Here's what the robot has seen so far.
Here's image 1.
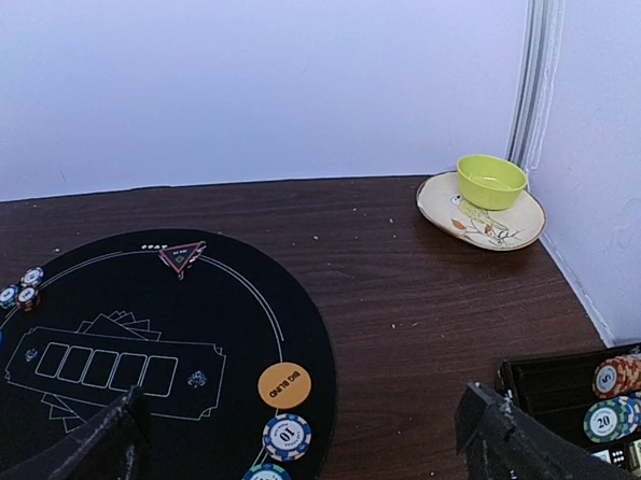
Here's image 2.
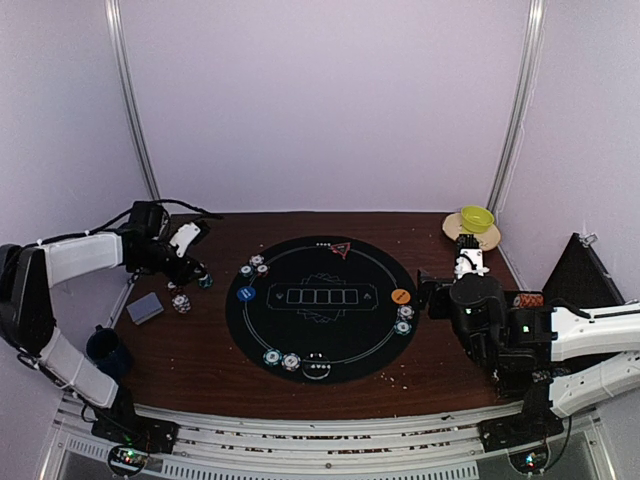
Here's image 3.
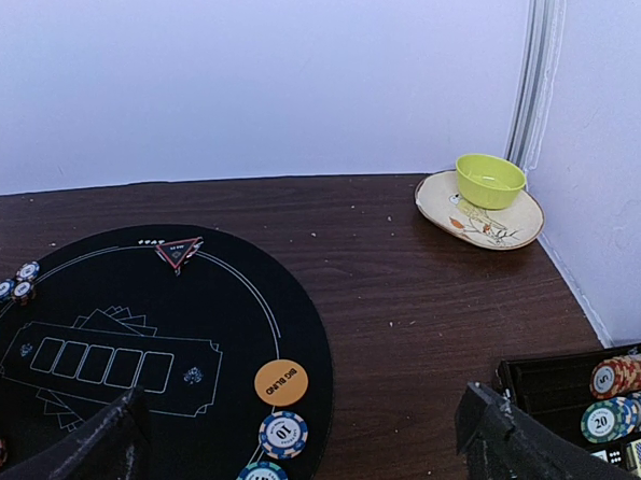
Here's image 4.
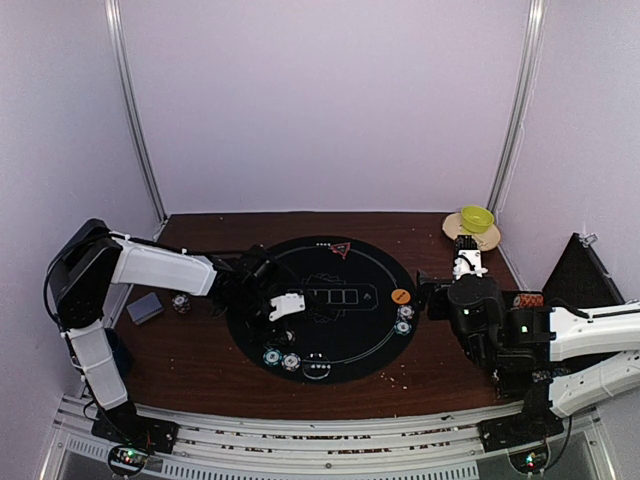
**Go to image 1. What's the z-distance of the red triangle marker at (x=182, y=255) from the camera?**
About 471 millimeters.

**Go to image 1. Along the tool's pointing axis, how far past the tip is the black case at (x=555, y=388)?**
About 112 millimeters.

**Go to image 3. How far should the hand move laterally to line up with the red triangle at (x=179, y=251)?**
It comes to 166 millimeters to the left.

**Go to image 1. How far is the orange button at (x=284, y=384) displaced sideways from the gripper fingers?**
18 millimeters to the left, roughly.

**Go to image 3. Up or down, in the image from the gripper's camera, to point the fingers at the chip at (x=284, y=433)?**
Go down to aim at the chip at (x=284, y=433).

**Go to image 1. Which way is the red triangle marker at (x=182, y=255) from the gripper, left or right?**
The answer is left.

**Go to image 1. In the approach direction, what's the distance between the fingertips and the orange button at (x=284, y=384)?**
About 162 millimeters along the axis.

